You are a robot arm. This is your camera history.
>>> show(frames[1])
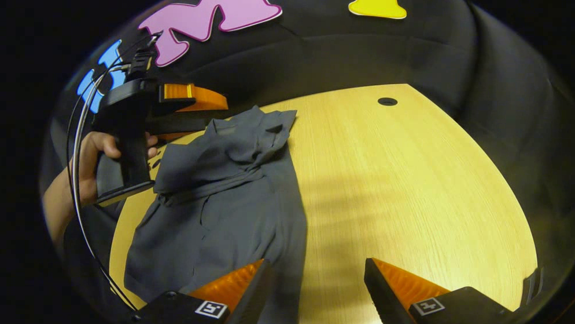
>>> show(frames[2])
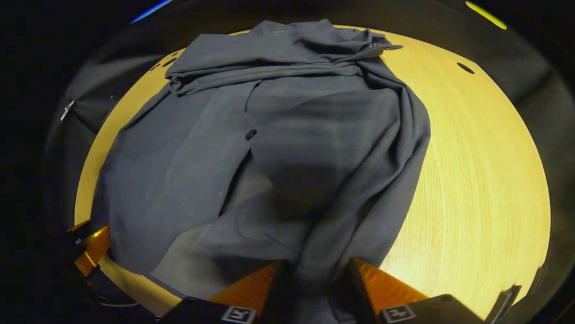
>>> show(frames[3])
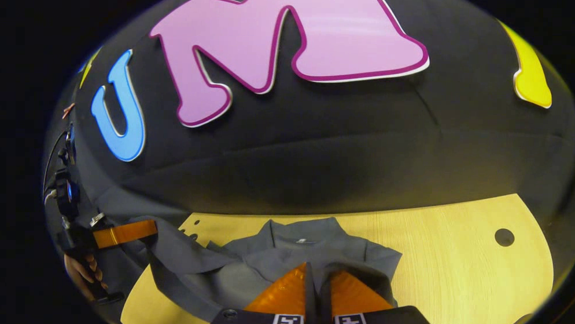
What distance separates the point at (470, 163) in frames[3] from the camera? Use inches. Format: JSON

{"value_in": 7.7}

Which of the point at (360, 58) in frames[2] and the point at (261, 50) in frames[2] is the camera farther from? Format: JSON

{"value": "point at (261, 50) in frames[2]"}

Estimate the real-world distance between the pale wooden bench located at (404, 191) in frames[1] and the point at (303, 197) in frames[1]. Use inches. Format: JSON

{"value_in": 6.1}

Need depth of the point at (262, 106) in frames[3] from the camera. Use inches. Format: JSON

{"value_in": 9.2}

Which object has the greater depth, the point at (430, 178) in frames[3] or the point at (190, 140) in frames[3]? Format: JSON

{"value": "point at (190, 140) in frames[3]"}

